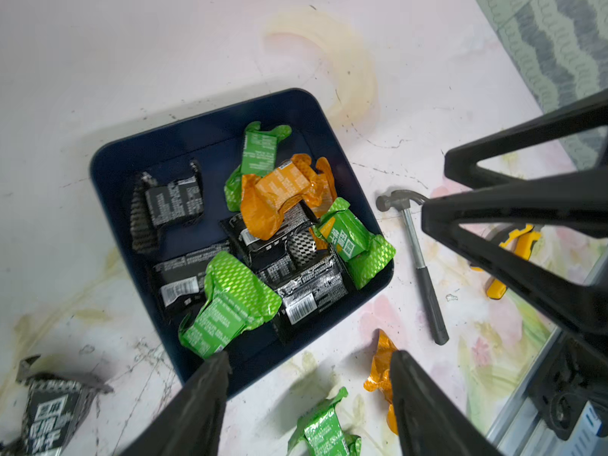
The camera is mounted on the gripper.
In the picture, do the jaws of the gripper sit to the left or to the right of the black packet at (179, 274)?
(A) left
(B) right
Answer: B
Taking the orange packet at (379, 380) as the reference point, is the green packet at (242, 304) to the right or to the left in the picture?
(A) left
(B) right
Answer: A
which way vertically in the image should the gripper go to back away from the orange packet at (379, 380), down or up?
(A) up
(B) down
Answer: A
